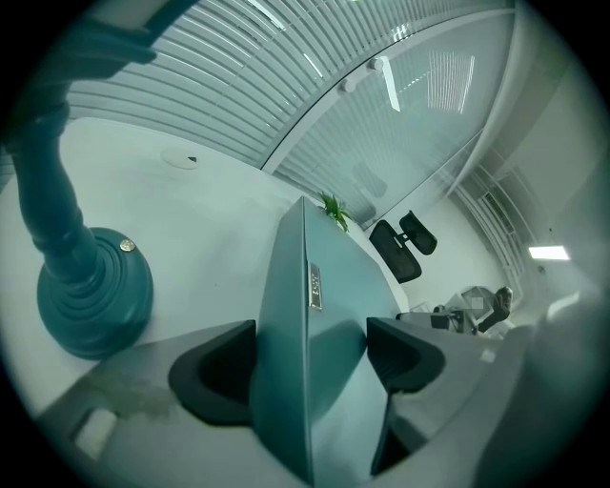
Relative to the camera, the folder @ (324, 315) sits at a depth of 7.7 cm.
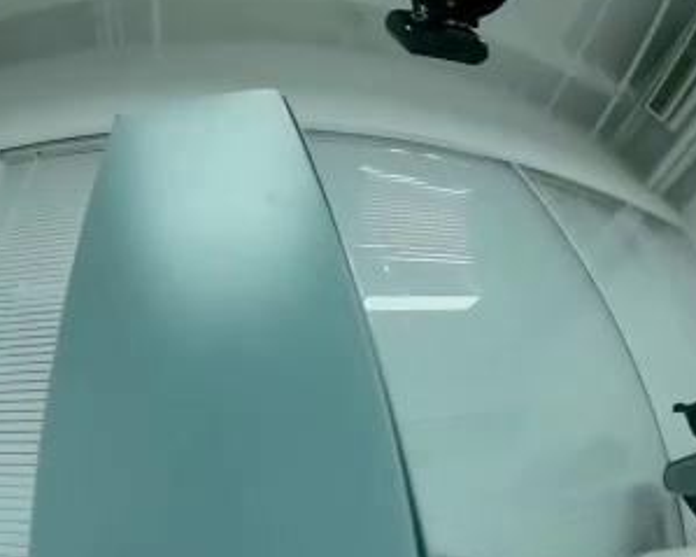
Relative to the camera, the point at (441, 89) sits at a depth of 198.0 cm.
